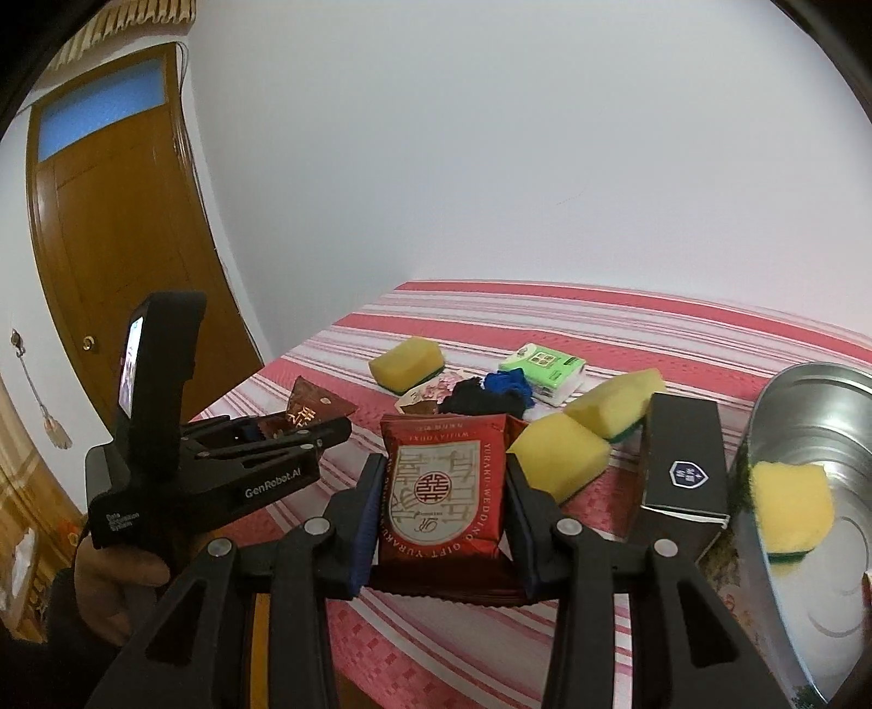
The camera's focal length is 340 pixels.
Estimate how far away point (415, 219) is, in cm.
63.1
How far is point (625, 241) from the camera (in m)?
0.421
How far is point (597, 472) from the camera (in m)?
0.196
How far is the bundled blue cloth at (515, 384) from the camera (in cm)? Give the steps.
Real size ≈ 3.9 cm
Opposite edges: (489, 373), (531, 391)
Size in pixels = √((531 - 489)² + (391 - 373)²) = 46 px
Depth = focal length · real size / size in pixels = 340 · 3.9 / 46 = 28.8 cm
